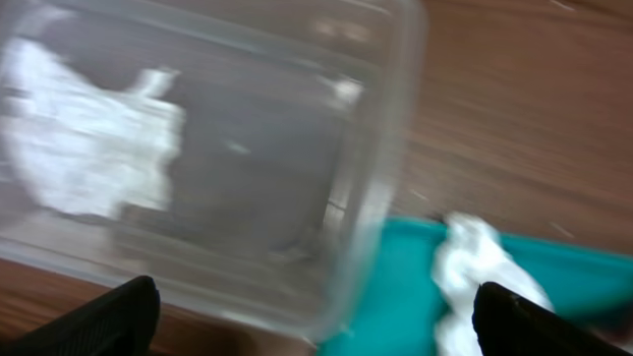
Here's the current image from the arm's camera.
The distance between the camera and the point at (560, 188) comes out to 26.4 centimeters.
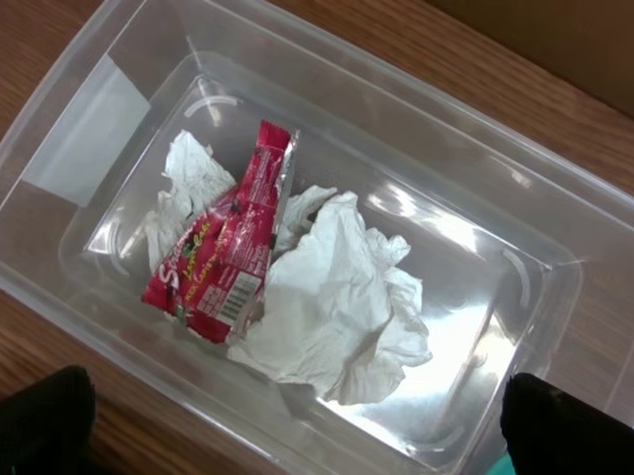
The distance between the camera and the point at (204, 289) comes out to 26.1 centimeters.
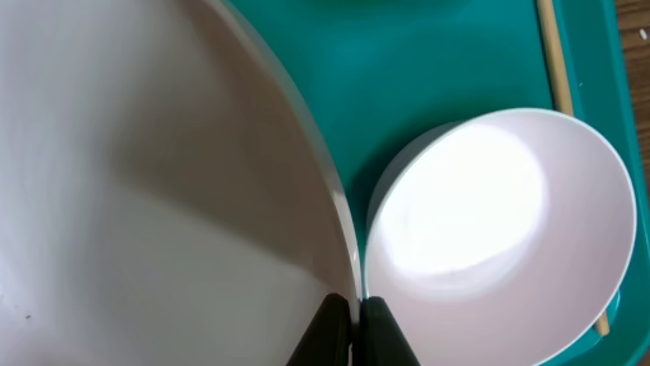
The distance between the camera and the point at (281, 353) comes out to 11.5 centimeters.
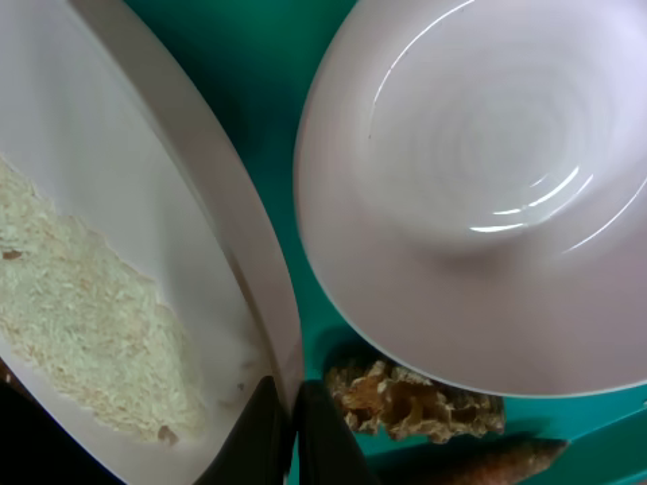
The distance between the camera and the point at (526, 113) comes out to 13.3 centimeters.
